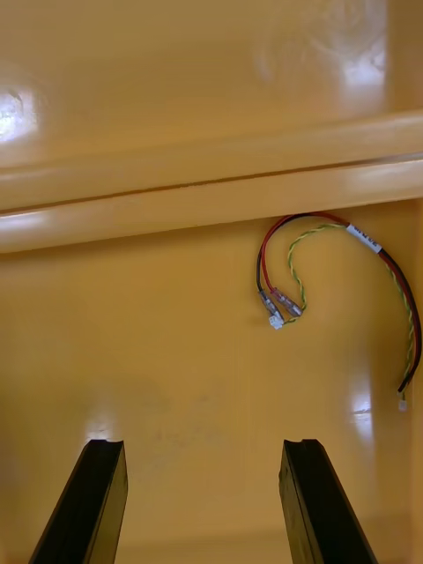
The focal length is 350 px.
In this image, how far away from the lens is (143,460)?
235mm

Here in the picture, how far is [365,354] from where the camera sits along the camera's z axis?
8.63 inches

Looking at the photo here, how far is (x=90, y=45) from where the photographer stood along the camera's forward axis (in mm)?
176

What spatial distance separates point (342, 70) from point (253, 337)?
15.6cm

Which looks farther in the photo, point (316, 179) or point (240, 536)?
point (240, 536)

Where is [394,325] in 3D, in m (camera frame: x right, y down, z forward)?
(0.118, 0.027, 0.215)

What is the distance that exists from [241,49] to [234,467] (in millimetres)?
255

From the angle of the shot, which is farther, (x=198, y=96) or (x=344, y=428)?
(x=344, y=428)

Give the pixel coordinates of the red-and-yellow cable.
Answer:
(361, 238)

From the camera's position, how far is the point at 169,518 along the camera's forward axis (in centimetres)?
24.7

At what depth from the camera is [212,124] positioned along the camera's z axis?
186 millimetres

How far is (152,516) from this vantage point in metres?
0.246

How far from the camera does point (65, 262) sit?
0.202 metres

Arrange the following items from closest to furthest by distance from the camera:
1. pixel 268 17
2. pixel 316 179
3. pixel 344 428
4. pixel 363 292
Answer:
pixel 316 179 → pixel 268 17 → pixel 363 292 → pixel 344 428

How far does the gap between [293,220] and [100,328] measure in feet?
0.431

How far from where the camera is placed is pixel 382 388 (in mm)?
225

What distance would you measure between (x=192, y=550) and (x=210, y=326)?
175 mm

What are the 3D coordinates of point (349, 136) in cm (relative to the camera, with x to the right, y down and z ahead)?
(5.4, -5.4, 12.8)
